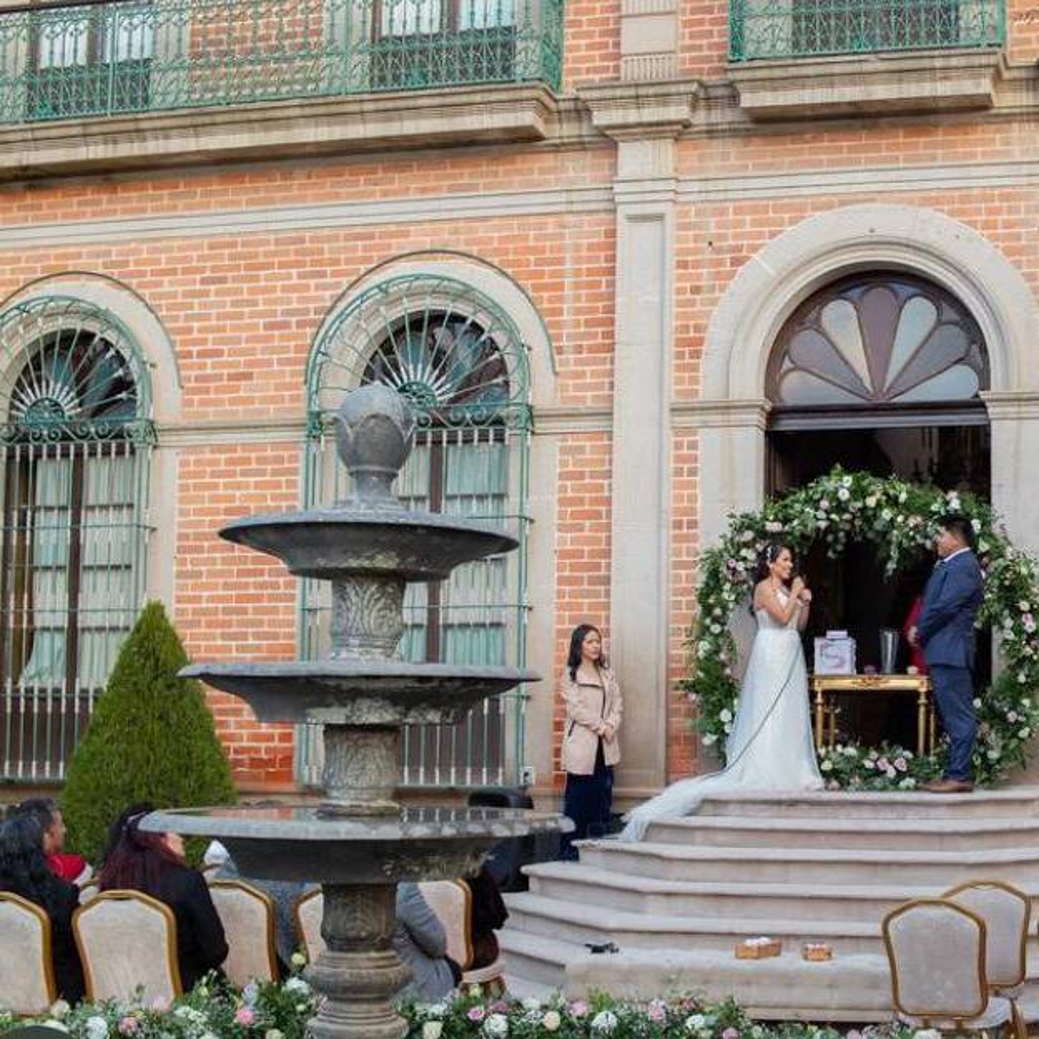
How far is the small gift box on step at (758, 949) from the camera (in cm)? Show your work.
Edges: (734, 949), (782, 947)
True span ≈ 23.2 cm
Span in the image = sqrt((782 - 734)^2 + (949 - 947)^2) = 48 px
Focal length ≈ 1930 px
Depth = focal length * true span / span in the image = 1930 * 23.2 / 48 = 932.8 cm
